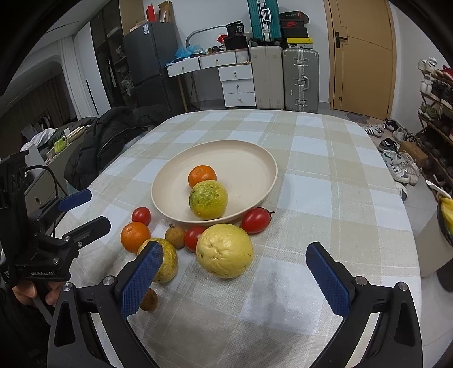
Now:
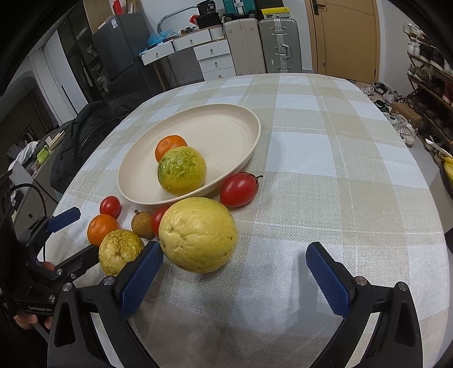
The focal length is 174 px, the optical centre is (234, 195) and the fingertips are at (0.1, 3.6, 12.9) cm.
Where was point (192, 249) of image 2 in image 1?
[224, 260]
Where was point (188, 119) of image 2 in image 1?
[215, 149]
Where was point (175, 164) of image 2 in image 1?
[203, 195]
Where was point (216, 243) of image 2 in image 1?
[241, 258]
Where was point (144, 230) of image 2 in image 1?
[178, 241]
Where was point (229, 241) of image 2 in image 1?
[248, 257]
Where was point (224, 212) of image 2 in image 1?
[247, 237]
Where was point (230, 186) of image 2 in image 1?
[250, 218]
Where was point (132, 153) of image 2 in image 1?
[163, 172]
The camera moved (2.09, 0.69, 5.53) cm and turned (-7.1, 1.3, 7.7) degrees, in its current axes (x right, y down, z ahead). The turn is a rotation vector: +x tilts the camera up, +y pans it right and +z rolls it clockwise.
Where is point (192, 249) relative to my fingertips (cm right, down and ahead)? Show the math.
Same point in image 1: (224, 260)
Lens distortion: small
Without the rotation = (224, 260) rotated by (7.1, -1.3, -7.7) degrees = (228, 237)
Parallax in x = 228 - 192 = 36 px
Pixels from centre = 228 - 234 = -6 px
Depth = (focal length · move right - pixels from centre · move ahead) / parallax = (174 · 2.09 - (-6) · 5.53) / 36 = (363.66 - (-33.18)) / 36 = 396.84 / 36 = 11.0 cm
Right of the camera ≈ -2.8 cm
Down from the camera ≈ 3.6 cm
From the fingertips = (right, down, depth) - fingertips = (-2.8, 3.6, 11.0) - (0.1, 3.6, 12.9) = (-2.9, 0.0, -1.9) cm
Would the fingertips close on that exact spot? maybe
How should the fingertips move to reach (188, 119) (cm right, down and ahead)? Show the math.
Same point in image 1: (215, 149)
Lens distortion: too large to triangulate
Depth by eye ≈ 30.2 cm
Right of the camera ≈ -8.8 cm
Down from the camera ≈ -14.7 cm
From the fingertips = (right, down, depth) - fingertips = (-8.8, -14.7, 30.2) - (0.1, 3.6, 12.9) = (-8.9, -18.3, 17.3) cm
Would the fingertips close on that exact spot? no
